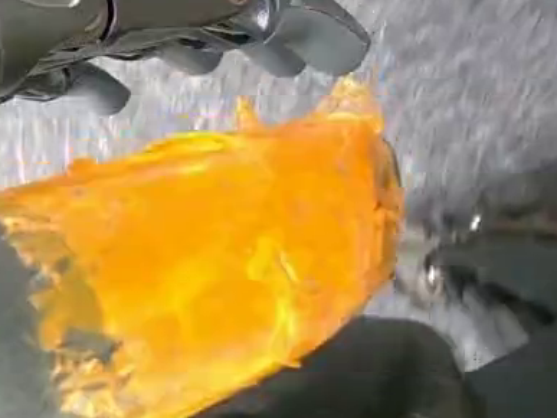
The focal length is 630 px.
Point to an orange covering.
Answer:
(222,263)

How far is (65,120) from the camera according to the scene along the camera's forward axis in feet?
2.485

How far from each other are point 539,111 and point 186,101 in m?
0.342

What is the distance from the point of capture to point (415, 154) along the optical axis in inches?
22.97

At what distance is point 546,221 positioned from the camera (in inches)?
20.78

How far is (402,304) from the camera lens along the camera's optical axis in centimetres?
61.4

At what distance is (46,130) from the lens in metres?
0.774

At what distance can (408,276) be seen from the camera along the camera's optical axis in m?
0.595

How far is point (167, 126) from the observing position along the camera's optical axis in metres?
0.693

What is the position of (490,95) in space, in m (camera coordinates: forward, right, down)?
(0.548, 0.173, -0.093)

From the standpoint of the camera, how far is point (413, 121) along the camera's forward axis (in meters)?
0.578

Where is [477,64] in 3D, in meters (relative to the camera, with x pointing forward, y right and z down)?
(0.546, 0.162, -0.119)

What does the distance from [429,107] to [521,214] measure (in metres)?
0.119

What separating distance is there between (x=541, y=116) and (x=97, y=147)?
477 mm

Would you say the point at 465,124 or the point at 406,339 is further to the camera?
the point at 465,124

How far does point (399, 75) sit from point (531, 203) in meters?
0.156
